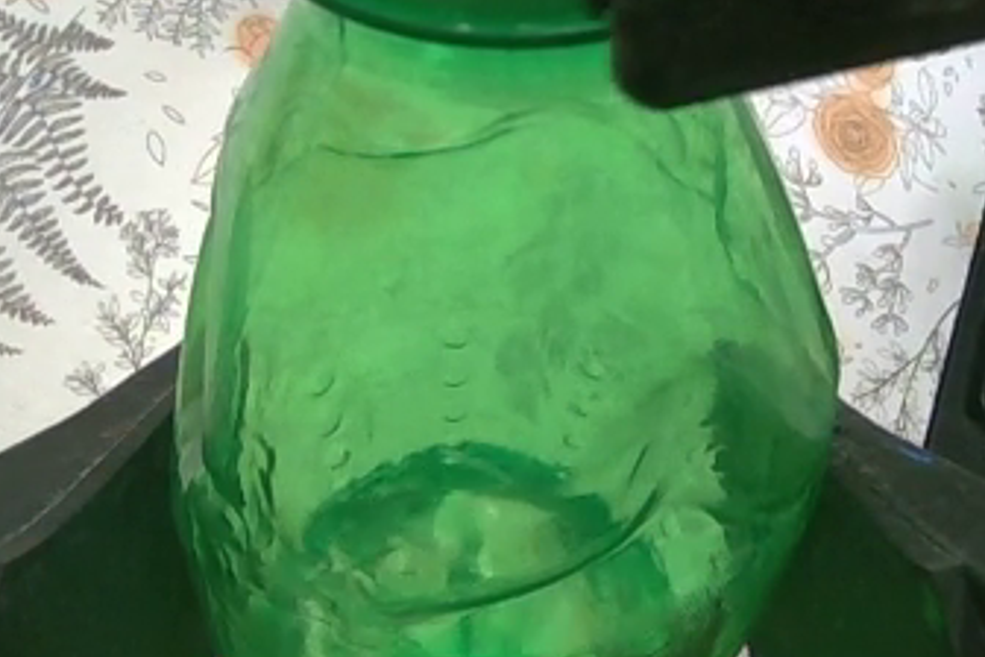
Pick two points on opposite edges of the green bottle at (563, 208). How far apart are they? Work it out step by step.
Real size ≈ 4.5 cm
Edges: (212, 208), (787, 208)
Size in pixels = 787 - 212 = 575 px
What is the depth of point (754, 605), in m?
0.100
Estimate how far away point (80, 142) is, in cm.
36.8
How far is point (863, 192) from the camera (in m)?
0.460
